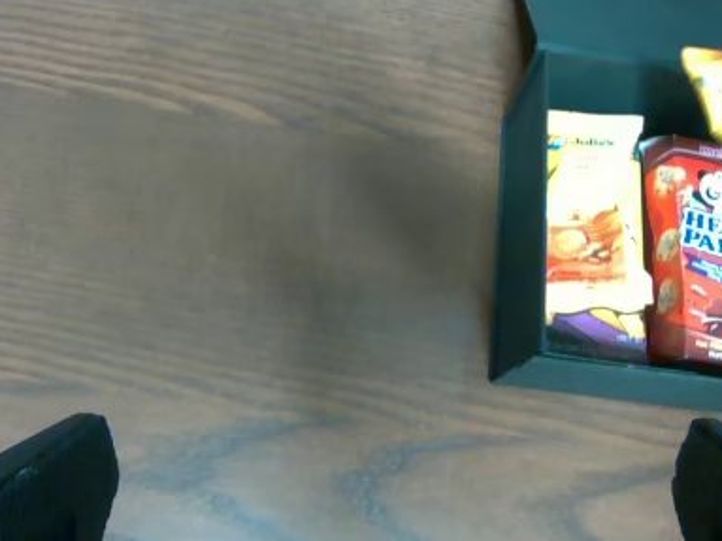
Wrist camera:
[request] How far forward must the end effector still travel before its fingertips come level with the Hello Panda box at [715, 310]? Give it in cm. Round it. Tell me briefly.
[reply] 21 cm ahead.
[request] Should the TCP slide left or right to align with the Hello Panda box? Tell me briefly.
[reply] Looks like right.
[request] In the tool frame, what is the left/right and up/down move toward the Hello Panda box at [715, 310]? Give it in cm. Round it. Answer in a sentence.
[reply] Shift 18 cm right and 11 cm down.
